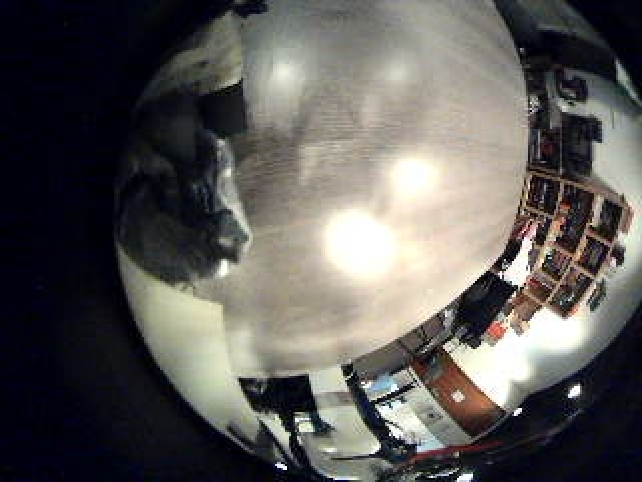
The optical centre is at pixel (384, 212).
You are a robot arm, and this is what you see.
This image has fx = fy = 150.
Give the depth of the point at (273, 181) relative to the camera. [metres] 0.091
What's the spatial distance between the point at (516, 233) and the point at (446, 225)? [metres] 1.261
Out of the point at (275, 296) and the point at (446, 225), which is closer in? point at (275, 296)
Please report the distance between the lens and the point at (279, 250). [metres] 0.108
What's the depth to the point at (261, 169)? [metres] 0.085
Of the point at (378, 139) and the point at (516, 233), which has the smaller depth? point at (378, 139)
